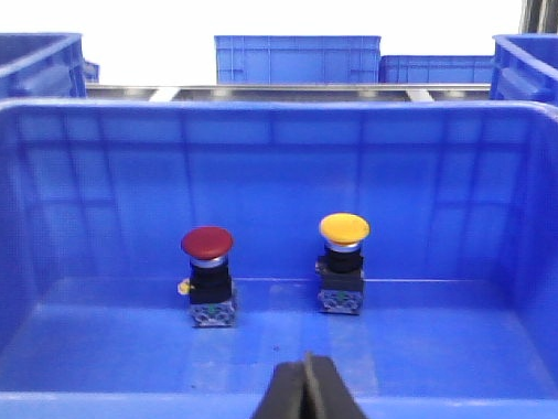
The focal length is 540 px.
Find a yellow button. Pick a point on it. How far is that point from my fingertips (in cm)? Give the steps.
Where the fingertips would meet: at (305, 400), depth ~ 11.7 cm
Yellow button: at (342, 231), depth ~ 40.1 cm
Ahead = object depth - fingertip depth = 40.1 - 11.7 = 28.4 cm
Right of the fingertips ~ 2.9 cm
Down from the fingertips ~ -4.8 cm
Distance = sqrt(ahead**2 + right**2 + down**2) = sqrt(28.4**2 + 2.9**2 + (-4.8)**2) = 28.9 cm
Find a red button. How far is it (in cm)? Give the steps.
Position in the image: (207, 244)
Edge pixels: (181, 243), (233, 243)
Span in the image = 233 - 181 = 52 px
Real span ~ 3.7 cm
Depth = focal length * real span / span in the image = 540 * 3.7 / 52 = 38.4 cm
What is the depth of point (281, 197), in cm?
43.4
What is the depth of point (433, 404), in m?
0.148
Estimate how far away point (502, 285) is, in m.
0.454
